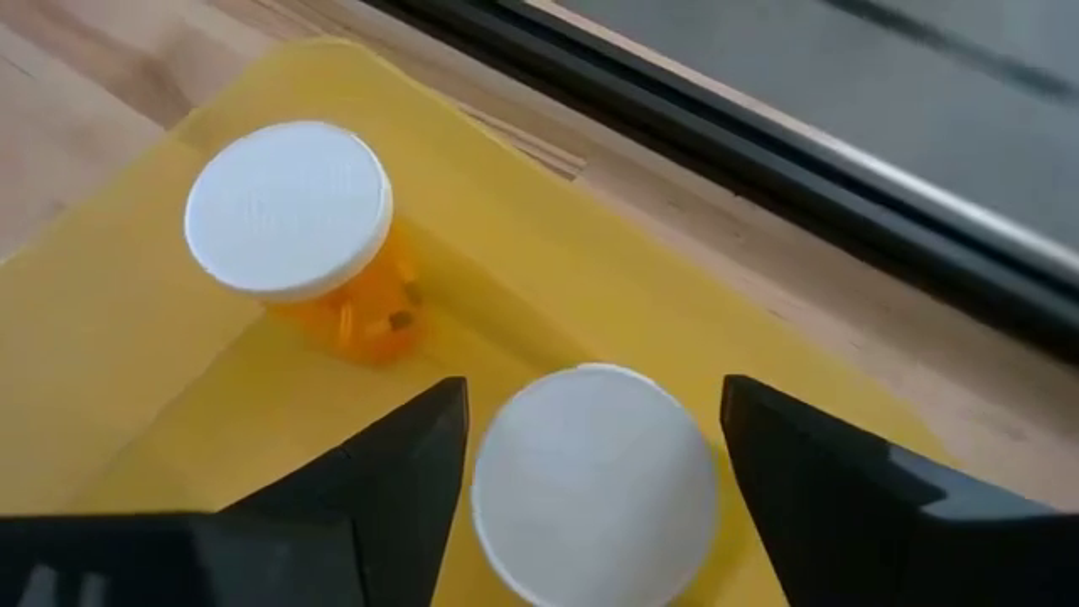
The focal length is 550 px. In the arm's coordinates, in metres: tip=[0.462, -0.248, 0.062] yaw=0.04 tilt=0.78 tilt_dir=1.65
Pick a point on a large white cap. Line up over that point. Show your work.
Large white cap: pixel (594, 481)
Where the gripper would land: (607, 399)
Gap right in the picture ≈ -0.004 m
Gap up in the picture ≈ -0.017 m
Picture right, in the arm's axes = (cos(yaw), sin(yaw)) = (cos(0.04), sin(0.04)) = (0.999, 0.040)
Picture up, in the arm's axes = (-sin(yaw), cos(yaw)) = (-0.040, 0.999)
Move = gap right × picture right + gap up × picture up = -0.004 × (0.999, 0.040) + (-0.017) × (-0.040, 0.999) = (-0.003, -0.017) m
New position = tip + move = (0.462, -0.248) + (-0.003, -0.017) = (0.459, -0.265) m
Length of the move = √((-0.003)² + (-0.017)²) = 0.017 m
Lined up already (within 0.02 m)? 0.017 < 0.02, so yes
